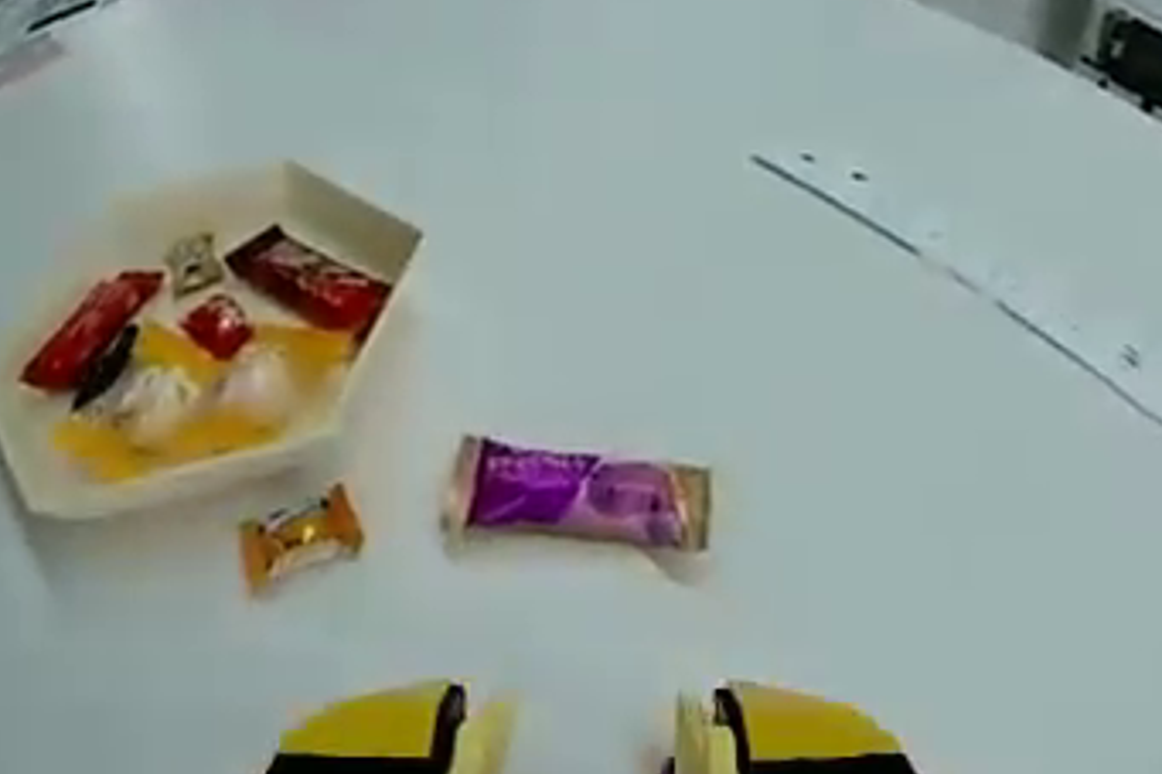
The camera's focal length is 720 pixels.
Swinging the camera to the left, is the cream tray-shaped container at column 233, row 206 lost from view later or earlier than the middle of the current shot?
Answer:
Later
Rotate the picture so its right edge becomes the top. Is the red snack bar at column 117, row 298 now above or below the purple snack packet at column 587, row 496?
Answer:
Below
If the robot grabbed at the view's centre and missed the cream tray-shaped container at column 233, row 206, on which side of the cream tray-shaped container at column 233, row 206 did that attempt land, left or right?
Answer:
Right
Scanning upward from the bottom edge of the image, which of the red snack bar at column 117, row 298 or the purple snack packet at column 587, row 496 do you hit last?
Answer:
The red snack bar
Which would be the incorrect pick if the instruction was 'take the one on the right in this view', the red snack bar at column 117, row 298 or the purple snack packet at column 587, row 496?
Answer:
The red snack bar
